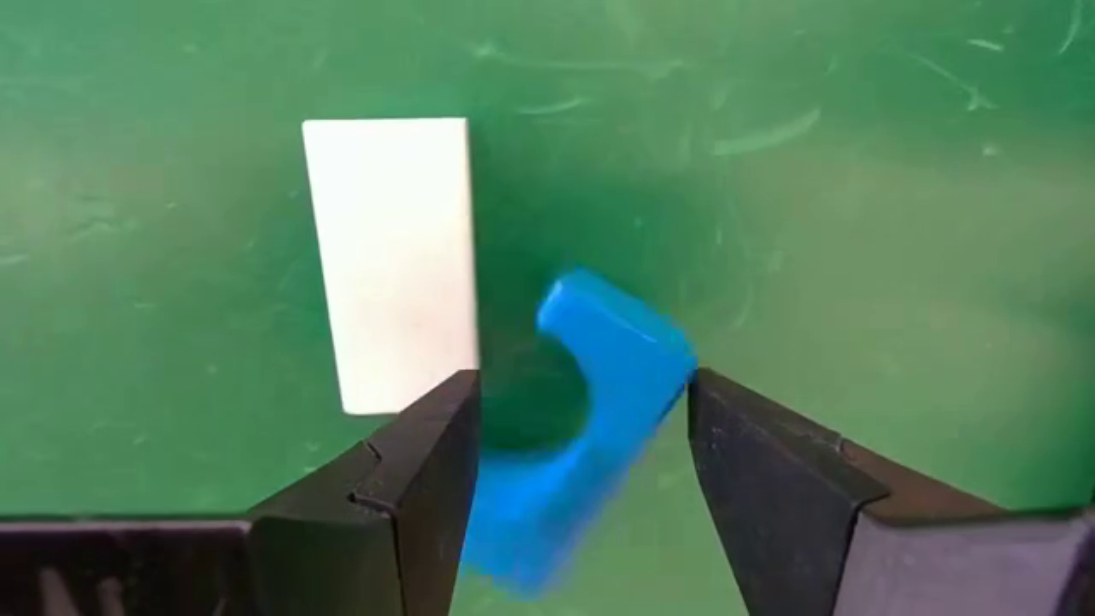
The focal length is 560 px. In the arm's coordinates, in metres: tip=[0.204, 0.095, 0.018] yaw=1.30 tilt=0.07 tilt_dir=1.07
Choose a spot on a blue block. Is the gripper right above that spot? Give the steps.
Blue block: pixel (599, 367)
Going straight down, the gripper lands at: (595, 392)
Gap right in the picture ≈ 0.002 m
Gap up in the picture ≈ 0.006 m
Picture right, in the arm's axes = (cos(yaw), sin(yaw)) = (cos(1.30), sin(1.30)) = (0.267, 0.964)
Picture up, in the arm's axes = (-sin(yaw), cos(yaw)) = (-0.964, 0.267)
Move = gap right × picture right + gap up × picture up = 0.002 × (0.267, 0.964) + 0.006 × (-0.964, 0.267) = (-0.005, 0.004) m
Goal = tip + move = (0.204, 0.095) + (-0.005, 0.004) = (0.199, 0.099) m
Length of the move = √((-0.005)² + 0.004²) = 0.006 m
Lined up (within 0.02 m)? 0.006 < 0.02, so yes
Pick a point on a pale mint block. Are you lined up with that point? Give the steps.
Pale mint block: pixel (390, 257)
Going straight down, the gripper lands at: (595, 392)
Gap right in the picture ≈ -0.040 m
Gap up in the picture ≈ 0.025 m
Picture right, in the arm's axes = (cos(yaw), sin(yaw)) = (cos(1.30), sin(1.30)) = (0.267, 0.964)
Picture up, in the arm's axes = (-sin(yaw), cos(yaw)) = (-0.964, 0.267)
Move = gap right × picture right + gap up × picture up = -0.040 × (0.267, 0.964) + 0.025 × (-0.964, 0.267) = (-0.035, -0.032) m
Goal = tip + move = (0.204, 0.095) + (-0.035, -0.032) = (0.169, 0.063) m
Length of the move = √((-0.035)² + (-0.032)²) = 0.047 m
Lined up (within 0.02 m)? 0.047 ≥ 0.02, so no
